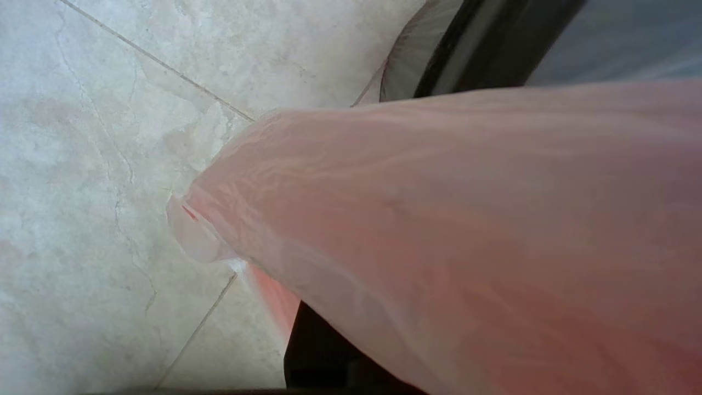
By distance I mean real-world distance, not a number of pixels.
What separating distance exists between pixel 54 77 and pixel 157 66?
99 mm

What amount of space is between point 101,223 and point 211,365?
0.753 feet

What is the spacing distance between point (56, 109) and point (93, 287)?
205 millimetres

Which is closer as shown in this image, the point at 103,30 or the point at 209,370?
the point at 103,30

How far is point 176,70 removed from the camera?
326 mm

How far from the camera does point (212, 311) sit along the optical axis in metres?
0.432

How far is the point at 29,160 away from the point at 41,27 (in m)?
0.132

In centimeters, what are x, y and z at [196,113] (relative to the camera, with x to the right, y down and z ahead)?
(-14.7, -8.4, 34.0)

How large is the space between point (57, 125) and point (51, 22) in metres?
0.094

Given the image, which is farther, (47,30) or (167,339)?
(167,339)

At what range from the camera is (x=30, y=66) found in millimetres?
327

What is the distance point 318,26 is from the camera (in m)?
0.311

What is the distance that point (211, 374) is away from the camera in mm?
477

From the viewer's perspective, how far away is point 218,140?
35.0 centimetres

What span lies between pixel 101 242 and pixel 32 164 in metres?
0.102

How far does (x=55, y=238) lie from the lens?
1.282 ft

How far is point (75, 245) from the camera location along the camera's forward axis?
39.4cm

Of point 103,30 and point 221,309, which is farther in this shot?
point 221,309

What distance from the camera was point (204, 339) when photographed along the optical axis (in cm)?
45.0

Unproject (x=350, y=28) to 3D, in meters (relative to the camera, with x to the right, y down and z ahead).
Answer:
(0.000, -0.151, 0.312)

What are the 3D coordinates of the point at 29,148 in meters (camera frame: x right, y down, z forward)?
(-0.322, -0.053, 0.355)
